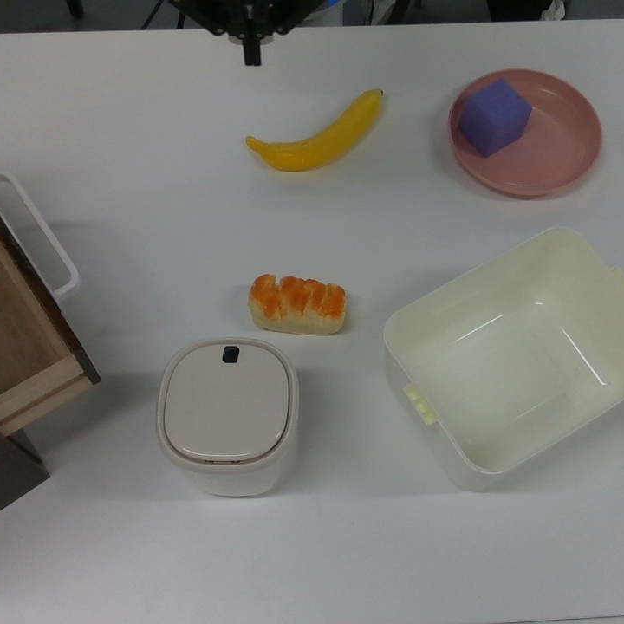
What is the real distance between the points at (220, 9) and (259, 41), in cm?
4.1
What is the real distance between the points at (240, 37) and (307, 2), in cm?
6.8
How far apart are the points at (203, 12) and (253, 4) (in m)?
0.04
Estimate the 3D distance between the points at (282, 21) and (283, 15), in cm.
1.5
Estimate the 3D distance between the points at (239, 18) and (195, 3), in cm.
3.6
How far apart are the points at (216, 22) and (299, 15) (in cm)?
6.8
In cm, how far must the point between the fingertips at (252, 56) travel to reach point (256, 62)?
1.3
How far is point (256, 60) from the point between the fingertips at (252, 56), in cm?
1.5
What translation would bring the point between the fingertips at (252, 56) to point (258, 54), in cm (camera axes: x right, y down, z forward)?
0.8, 0.4, -2.0
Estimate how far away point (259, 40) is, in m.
0.66
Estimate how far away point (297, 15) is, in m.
0.63
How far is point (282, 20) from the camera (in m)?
0.64
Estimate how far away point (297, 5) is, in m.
0.62
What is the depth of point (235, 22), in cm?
62.6
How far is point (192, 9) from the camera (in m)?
0.61
